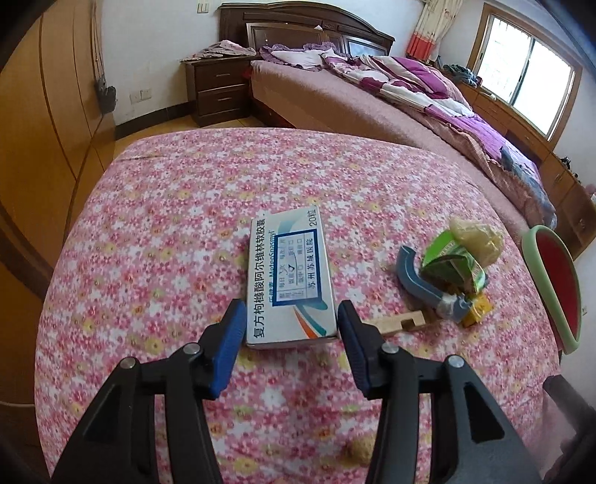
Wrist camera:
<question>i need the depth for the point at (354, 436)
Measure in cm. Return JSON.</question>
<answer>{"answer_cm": 9.5}</answer>
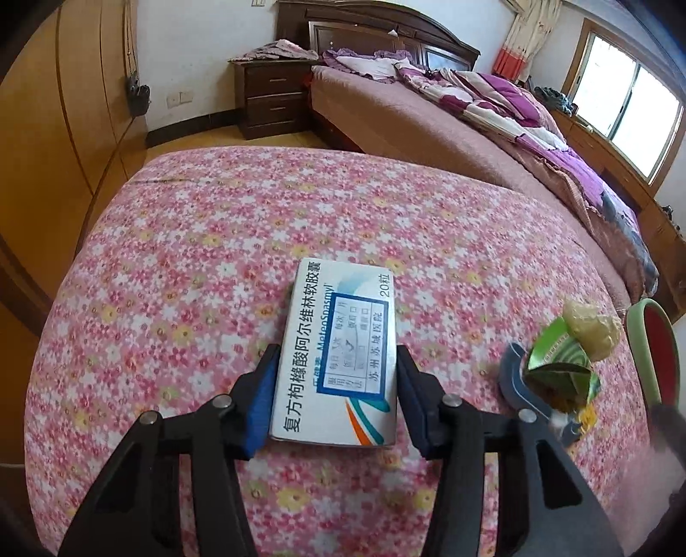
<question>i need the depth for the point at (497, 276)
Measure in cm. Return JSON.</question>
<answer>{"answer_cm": 17.5}</answer>
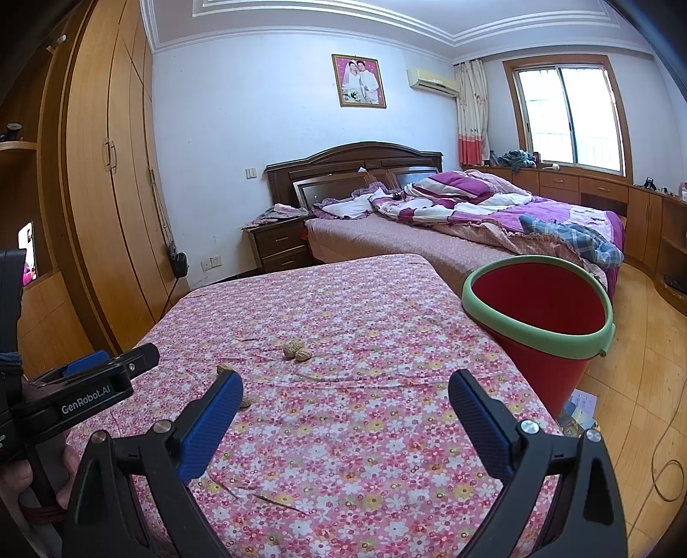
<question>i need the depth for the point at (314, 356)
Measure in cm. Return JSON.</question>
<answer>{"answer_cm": 29.5}</answer>
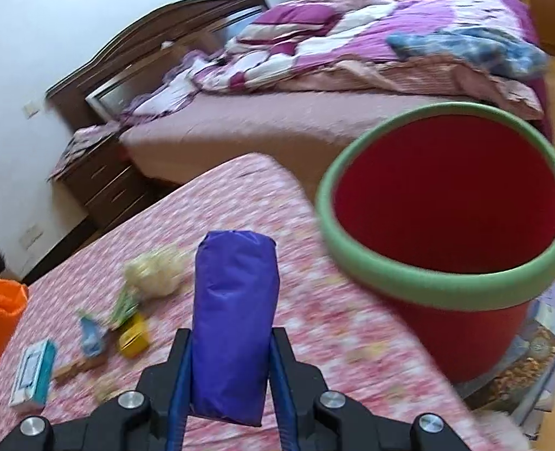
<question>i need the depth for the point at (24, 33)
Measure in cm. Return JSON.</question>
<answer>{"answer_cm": 139.4}</answer>
